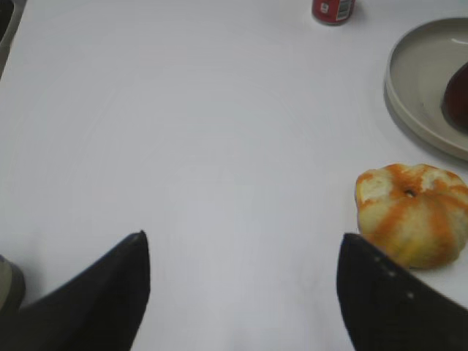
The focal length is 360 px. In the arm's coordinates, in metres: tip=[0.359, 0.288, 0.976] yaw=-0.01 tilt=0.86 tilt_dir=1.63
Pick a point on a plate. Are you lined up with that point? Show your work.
Plate: at (417, 81)
Where the gripper would land if it went straight down: (255, 322)
Offset right in the image: about 0.199 m
Offset up in the image: about 0.270 m
Image right, in the arm's axes = (cos(yaw), sin(yaw)) = (cos(-0.01), sin(-0.01)) = (1.000, -0.010)
Image up, in the arm's axes = (-sin(yaw), cos(yaw)) = (0.010, 1.000)
Move = offset right * image right + offset up * image up = 0.199 * (1.000, -0.010) + 0.270 * (0.010, 1.000) = (0.202, 0.268) m
New position = tip + move = (0.359, 0.288) + (0.202, 0.268) = (0.561, 0.556) m
Distance to move = sqrt(0.202^2 + 0.268^2) = 0.336 m
Lined up (within 0.02 m)? 0.336 >= 0.02, so no
